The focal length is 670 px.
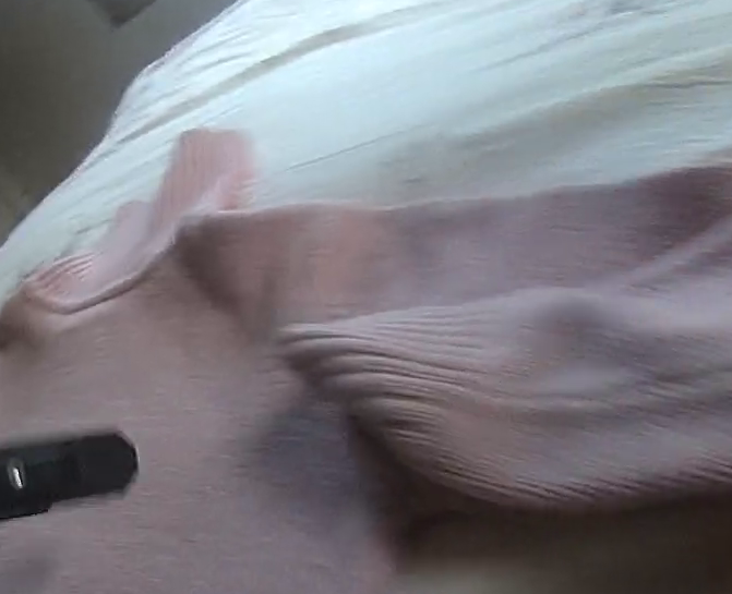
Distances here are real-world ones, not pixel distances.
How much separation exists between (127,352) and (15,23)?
221.5cm

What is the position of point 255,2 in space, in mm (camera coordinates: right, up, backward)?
(-181, 483, -997)

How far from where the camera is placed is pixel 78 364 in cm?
37.9

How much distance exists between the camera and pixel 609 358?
0.184 meters

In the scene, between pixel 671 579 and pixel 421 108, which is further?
pixel 421 108

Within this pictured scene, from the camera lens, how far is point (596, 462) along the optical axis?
0.166 metres

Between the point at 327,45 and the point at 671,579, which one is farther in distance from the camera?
the point at 327,45

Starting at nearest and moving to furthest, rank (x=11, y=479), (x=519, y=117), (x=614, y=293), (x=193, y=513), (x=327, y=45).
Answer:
(x=11, y=479) → (x=614, y=293) → (x=193, y=513) → (x=519, y=117) → (x=327, y=45)

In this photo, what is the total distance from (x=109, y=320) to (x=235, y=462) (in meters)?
0.167

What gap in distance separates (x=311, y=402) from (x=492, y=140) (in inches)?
6.57

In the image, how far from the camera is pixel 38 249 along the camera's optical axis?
635 millimetres

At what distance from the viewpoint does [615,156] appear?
0.278m

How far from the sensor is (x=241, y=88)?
0.683 m

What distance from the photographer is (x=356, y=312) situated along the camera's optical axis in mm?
296

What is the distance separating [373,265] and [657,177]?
0.135 meters

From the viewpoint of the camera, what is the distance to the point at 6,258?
70.7 cm

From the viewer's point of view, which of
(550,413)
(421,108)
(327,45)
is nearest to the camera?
(550,413)

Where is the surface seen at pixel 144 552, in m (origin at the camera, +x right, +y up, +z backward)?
(-0.097, -0.104, -0.260)

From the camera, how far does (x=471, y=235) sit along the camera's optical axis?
29.1cm

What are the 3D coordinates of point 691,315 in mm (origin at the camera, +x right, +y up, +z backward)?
(95, -2, -182)

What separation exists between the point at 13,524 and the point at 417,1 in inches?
26.62

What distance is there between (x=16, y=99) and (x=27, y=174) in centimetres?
35.3

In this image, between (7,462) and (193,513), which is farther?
(193,513)
